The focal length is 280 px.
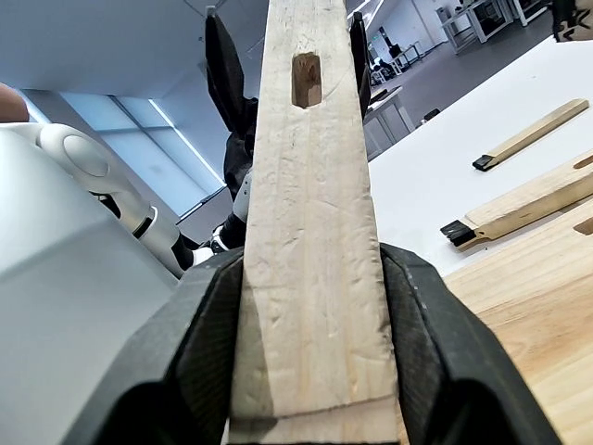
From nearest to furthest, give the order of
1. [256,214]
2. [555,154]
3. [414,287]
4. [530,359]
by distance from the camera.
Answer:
[414,287], [256,214], [530,359], [555,154]

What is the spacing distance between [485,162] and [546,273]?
241 millimetres

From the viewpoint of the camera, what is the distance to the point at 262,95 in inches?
4.34

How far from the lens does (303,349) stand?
71 millimetres

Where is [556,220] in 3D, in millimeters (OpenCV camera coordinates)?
(180, -12, 200)

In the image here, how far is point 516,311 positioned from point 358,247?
14.8 centimetres

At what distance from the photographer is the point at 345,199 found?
8.9 cm

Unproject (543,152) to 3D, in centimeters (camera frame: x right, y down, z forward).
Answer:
(27.1, -9.5, 31.7)

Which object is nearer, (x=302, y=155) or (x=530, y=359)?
(x=302, y=155)

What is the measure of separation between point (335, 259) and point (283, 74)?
3.20 inches

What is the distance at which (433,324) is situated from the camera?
56 mm

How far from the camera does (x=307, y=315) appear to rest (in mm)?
75

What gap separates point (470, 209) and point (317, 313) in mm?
316

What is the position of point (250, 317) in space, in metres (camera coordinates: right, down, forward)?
(-0.014, 0.022, 0.076)

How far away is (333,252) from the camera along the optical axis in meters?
0.08

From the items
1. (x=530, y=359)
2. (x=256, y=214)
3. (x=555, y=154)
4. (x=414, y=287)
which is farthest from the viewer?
(x=555, y=154)

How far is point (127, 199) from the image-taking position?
0.33 meters

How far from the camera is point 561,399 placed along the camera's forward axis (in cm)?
12.3

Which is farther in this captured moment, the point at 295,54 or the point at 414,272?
the point at 295,54

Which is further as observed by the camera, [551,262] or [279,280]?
[551,262]

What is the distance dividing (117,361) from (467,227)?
0.29 meters

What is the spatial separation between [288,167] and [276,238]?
27mm

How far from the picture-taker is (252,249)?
85 mm
